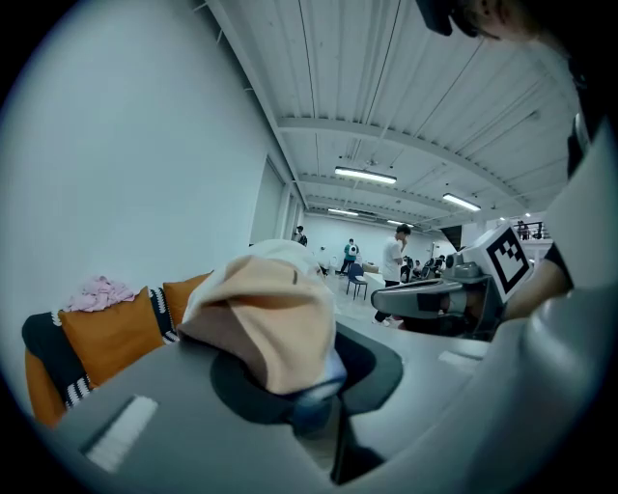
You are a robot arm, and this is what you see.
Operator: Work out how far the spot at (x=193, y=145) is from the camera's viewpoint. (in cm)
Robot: Roughly 80.1 centimetres
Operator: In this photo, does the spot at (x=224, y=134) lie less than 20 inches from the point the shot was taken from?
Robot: No
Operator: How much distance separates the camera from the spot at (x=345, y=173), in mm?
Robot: Roughly 2384 millimetres
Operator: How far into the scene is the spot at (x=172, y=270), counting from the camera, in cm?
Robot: Roughly 87.2 centimetres
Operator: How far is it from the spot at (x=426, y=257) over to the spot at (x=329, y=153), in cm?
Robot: Roughly 434.8 centimetres
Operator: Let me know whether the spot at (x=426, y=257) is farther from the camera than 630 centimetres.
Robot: No
